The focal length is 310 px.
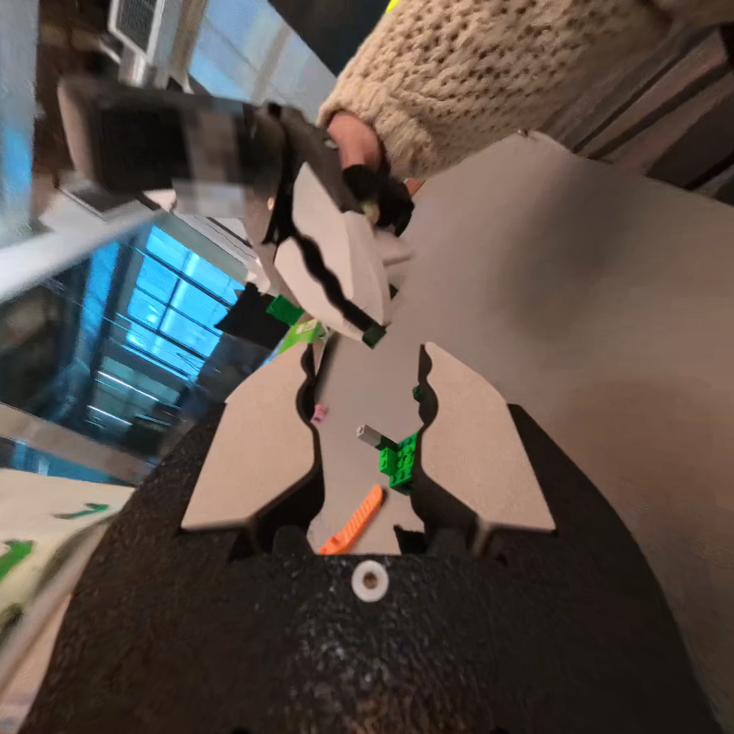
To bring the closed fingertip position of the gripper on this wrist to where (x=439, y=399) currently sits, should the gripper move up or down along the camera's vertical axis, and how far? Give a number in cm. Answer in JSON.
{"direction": "down", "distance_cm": 1.9}

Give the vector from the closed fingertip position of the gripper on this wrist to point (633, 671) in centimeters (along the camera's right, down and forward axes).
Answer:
(3.7, 5.2, -10.0)

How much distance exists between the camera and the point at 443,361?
112mm

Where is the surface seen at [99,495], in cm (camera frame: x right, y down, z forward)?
(-38.1, 18.3, 43.9)

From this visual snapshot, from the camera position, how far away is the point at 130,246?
4.172 m

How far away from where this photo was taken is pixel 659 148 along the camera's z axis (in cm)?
118.5

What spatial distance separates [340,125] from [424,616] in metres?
0.243

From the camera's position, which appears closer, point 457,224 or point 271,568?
point 271,568

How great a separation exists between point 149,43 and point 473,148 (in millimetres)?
3821

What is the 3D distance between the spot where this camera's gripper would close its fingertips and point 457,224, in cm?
36.0

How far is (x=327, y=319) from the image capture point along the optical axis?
171mm

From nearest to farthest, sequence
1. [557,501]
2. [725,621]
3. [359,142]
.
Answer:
[557,501], [725,621], [359,142]

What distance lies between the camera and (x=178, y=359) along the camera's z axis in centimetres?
466.2

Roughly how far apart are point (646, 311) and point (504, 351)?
7.9cm

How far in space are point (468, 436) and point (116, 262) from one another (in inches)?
212.88

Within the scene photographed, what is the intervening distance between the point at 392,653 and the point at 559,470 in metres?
0.054

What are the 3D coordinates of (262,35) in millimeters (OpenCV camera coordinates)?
(-1043, -3298, 3062)

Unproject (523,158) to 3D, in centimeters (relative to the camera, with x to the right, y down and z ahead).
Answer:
(18.8, -25.1, 37.0)

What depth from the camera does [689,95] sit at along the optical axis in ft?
3.954

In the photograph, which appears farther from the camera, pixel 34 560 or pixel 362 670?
pixel 34 560

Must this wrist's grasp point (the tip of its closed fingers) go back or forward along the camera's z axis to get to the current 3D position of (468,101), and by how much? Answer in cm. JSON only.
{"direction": "forward", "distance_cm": 5.9}

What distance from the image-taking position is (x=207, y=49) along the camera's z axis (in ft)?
10.366

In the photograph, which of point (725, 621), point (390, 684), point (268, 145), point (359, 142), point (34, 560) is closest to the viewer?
point (390, 684)

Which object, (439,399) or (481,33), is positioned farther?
(481,33)

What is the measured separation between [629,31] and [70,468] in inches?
182.65

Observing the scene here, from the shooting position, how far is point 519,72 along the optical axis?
0.646 ft

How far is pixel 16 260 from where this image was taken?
2432mm
